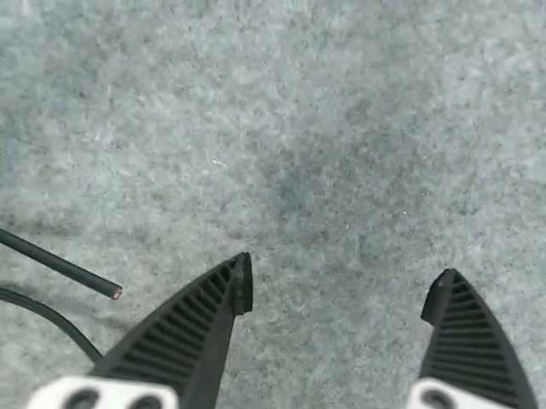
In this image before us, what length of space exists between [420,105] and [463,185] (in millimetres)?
43

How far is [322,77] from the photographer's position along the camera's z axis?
0.18m

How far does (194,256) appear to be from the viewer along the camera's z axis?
17.7 centimetres

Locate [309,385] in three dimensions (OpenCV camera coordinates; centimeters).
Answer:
(1.8, 8.5, 17.9)

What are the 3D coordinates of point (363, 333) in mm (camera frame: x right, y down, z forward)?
(44, 62, 181)

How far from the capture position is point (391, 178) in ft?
0.60

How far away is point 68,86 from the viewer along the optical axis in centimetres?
17.6

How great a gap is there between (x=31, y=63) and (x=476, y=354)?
202 millimetres

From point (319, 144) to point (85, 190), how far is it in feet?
0.36

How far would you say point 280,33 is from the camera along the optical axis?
18.1cm

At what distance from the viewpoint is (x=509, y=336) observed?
0.608 feet

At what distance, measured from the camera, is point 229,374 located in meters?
0.18

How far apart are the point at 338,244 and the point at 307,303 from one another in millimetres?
31

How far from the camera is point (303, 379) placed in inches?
7.05

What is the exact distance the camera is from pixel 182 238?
0.18 metres

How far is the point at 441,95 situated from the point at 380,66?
32 millimetres

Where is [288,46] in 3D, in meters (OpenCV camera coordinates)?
(0.009, -0.072, 0.181)

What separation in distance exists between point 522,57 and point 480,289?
114mm
